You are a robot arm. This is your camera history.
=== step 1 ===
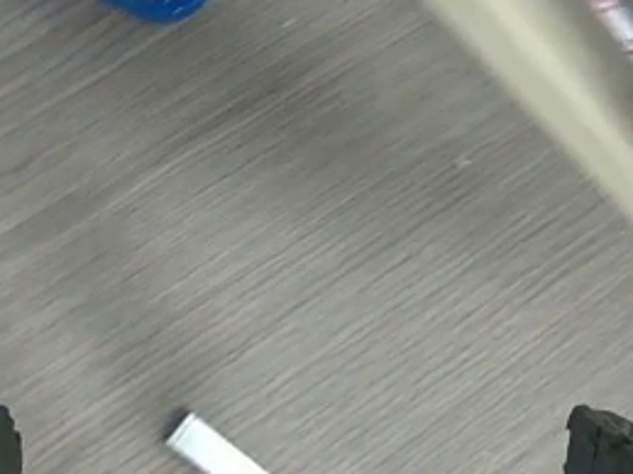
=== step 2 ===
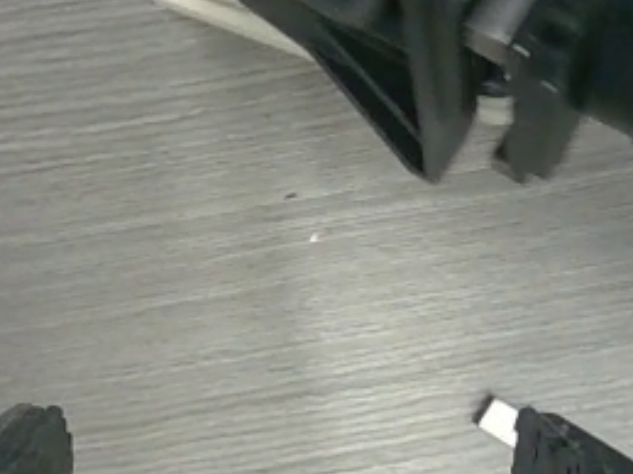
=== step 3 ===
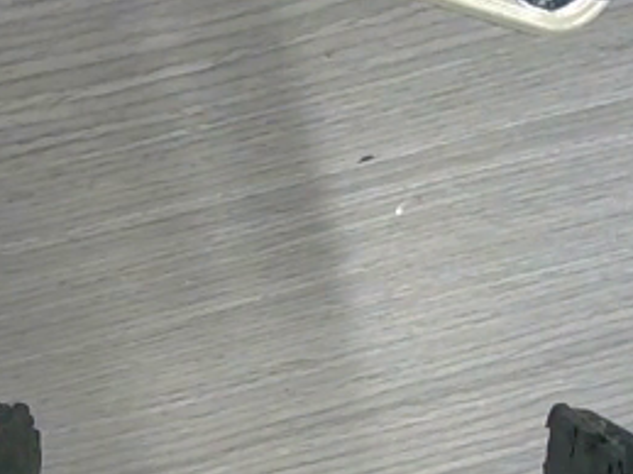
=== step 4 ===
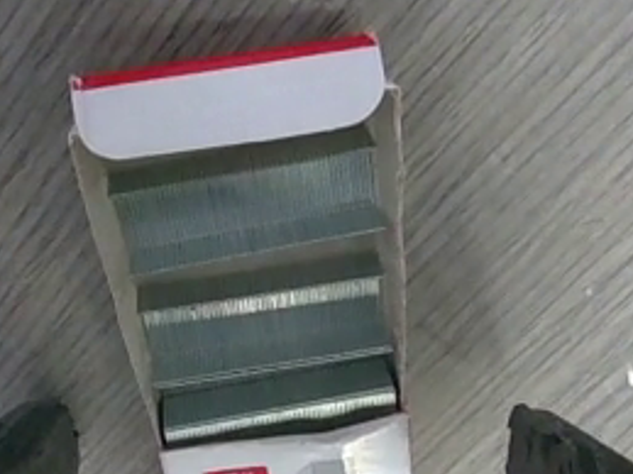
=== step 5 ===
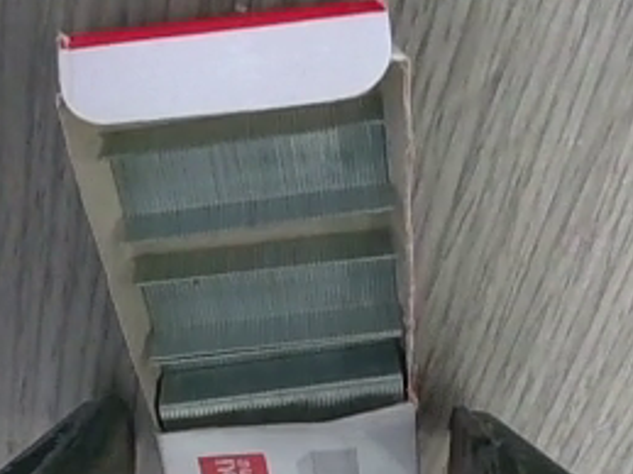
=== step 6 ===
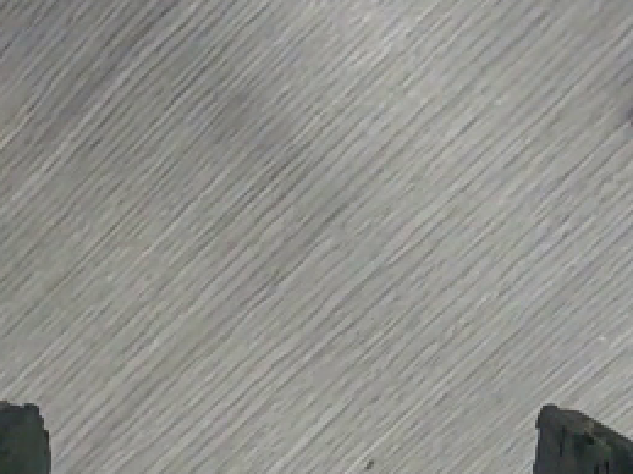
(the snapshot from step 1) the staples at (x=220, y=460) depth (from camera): 12.0 inches
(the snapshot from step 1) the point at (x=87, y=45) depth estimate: 12.0 inches
